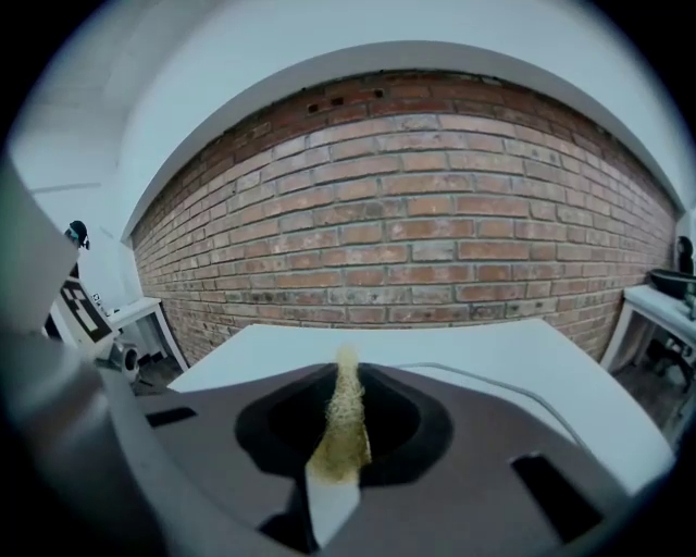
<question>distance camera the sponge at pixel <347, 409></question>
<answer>8.7 cm.</answer>
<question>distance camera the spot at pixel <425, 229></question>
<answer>38.2 cm.</answer>
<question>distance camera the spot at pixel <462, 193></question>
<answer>33.5 cm.</answer>
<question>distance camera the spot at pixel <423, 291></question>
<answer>42.4 cm.</answer>
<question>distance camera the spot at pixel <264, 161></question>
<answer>42.1 cm.</answer>
